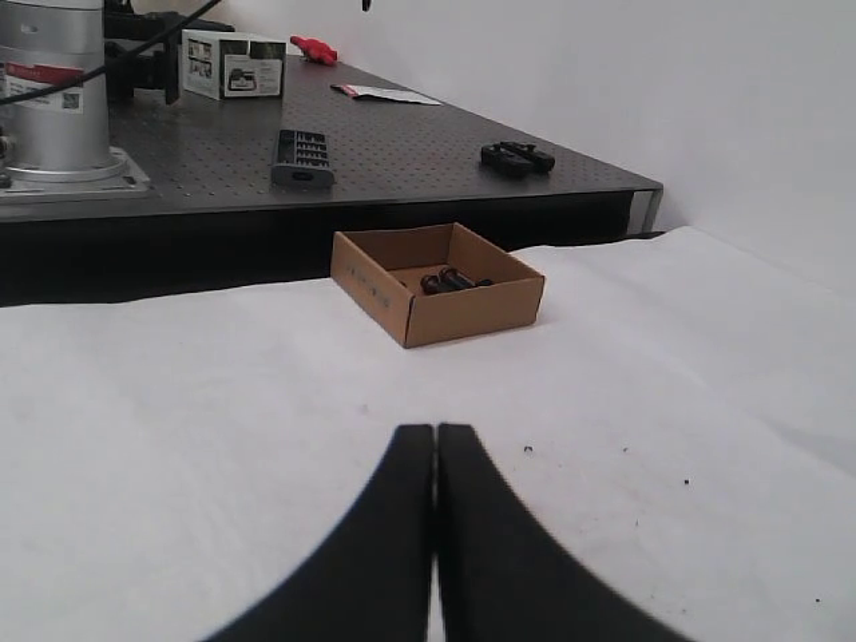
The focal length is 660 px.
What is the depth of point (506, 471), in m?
0.43
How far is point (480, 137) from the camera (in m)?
1.15
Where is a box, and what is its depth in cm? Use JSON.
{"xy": [468, 305], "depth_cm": 57.7}
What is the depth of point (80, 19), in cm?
58.9
